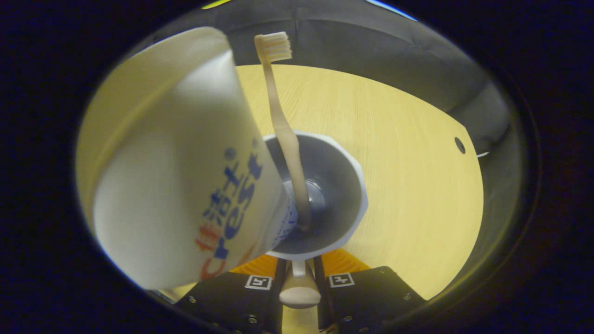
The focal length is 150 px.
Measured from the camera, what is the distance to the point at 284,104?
0.234 metres

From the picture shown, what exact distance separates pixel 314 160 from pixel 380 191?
11.5 cm

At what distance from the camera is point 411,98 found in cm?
25.8

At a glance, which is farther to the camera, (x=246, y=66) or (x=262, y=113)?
(x=246, y=66)

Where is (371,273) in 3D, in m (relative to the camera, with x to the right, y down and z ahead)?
(0.046, 0.072, 0.062)

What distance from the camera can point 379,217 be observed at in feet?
0.518

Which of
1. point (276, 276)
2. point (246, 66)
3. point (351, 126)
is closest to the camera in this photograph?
point (276, 276)

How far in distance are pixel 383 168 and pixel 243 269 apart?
0.207m

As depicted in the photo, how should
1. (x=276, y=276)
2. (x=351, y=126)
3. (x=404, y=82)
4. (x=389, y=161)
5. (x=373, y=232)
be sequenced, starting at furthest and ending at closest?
(x=404, y=82), (x=351, y=126), (x=389, y=161), (x=373, y=232), (x=276, y=276)

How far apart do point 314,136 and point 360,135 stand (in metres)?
0.150

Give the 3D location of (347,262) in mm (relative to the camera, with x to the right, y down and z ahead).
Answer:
(36, 74, 84)

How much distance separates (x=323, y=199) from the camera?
6.13 inches

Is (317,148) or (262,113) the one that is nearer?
(317,148)

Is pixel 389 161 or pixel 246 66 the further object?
pixel 246 66

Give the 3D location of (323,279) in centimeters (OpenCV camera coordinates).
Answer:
(1.6, 7.6, 6.8)

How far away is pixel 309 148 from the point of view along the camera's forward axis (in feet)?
0.341

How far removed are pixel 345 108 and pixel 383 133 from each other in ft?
0.270

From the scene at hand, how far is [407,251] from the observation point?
0.133 m

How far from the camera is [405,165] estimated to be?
7.29 inches

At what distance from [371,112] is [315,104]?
0.102m

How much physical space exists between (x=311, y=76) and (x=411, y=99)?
26.6 centimetres

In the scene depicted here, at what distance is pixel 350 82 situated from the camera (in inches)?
10.50

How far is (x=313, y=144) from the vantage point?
97mm
